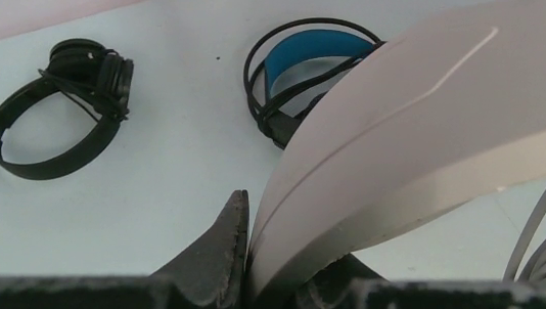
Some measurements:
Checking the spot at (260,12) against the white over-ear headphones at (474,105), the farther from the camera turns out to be the spot at (260,12).
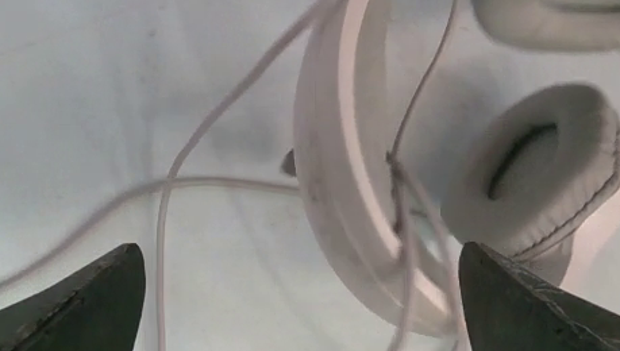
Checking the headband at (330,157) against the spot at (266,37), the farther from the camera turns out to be the spot at (266,37).
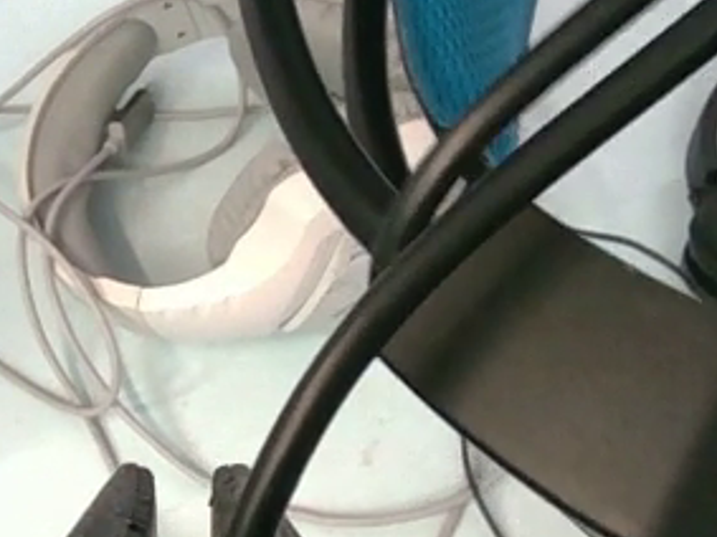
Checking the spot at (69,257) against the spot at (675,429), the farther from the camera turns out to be the spot at (69,257).
